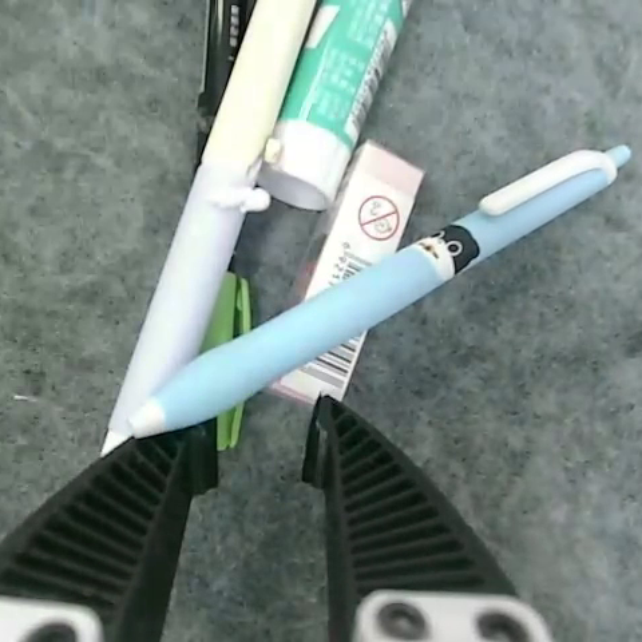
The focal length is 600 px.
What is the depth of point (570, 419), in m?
0.15
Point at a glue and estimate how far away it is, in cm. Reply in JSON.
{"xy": [341, 80], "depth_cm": 12.7}
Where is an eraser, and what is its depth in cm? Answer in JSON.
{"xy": [375, 201], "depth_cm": 12.9}
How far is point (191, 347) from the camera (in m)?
0.12
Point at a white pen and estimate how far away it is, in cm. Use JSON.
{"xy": [201, 254], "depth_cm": 11.7}
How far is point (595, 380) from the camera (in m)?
0.15
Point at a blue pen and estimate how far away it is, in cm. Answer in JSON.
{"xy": [387, 288], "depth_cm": 12.1}
